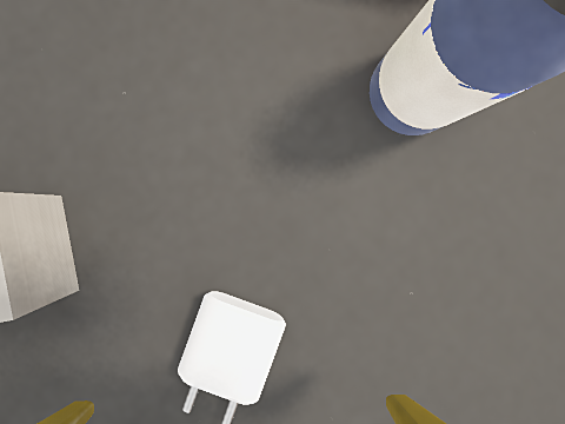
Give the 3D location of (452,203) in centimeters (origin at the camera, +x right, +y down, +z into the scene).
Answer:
(8.1, -0.4, 17.9)

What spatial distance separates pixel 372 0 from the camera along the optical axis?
176mm

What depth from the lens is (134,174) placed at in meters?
0.170

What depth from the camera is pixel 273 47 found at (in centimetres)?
17.3

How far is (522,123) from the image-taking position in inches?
7.09

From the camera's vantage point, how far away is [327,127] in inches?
6.90

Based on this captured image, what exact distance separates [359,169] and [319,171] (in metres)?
0.019

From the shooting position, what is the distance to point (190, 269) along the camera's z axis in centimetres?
17.2

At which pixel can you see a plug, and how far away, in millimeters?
[230, 351], 156 millimeters

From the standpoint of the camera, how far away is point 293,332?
0.576ft

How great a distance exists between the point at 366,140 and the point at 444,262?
0.069 meters

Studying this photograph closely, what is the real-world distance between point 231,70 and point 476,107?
0.105m

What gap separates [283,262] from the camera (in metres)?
0.175

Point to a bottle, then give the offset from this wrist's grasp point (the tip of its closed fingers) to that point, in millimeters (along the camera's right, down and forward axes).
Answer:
(482,55), offset (68, -110, -28)

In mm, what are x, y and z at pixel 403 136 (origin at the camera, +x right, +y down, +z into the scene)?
(57, -36, 177)

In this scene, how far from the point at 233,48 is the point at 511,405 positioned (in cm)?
21.6
